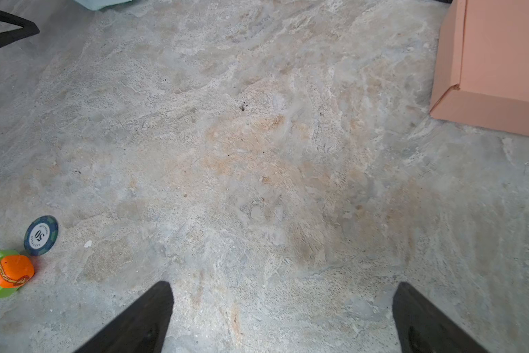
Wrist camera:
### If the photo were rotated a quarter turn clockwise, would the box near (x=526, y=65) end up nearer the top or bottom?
bottom

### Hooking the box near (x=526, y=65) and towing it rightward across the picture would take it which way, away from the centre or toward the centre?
away from the centre

